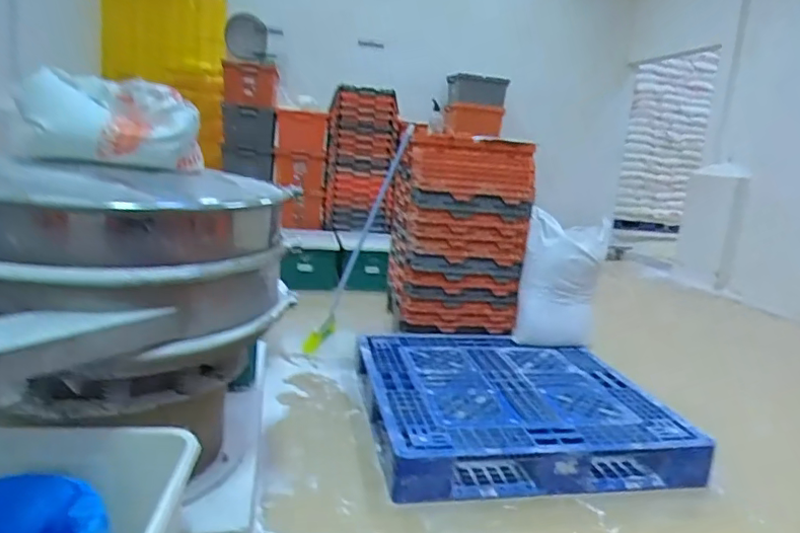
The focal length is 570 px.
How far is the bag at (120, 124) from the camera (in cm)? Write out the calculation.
Endpoints: (16, 108), (200, 125)
Actual size ≈ 37.3 cm
Size in pixels = √((200 − 16)² + (125 − 108)²) = 185 px
Distance from the camera = focal length × actual size ÷ size in pixels = 570 × 37.3 ÷ 185 = 114.9 cm
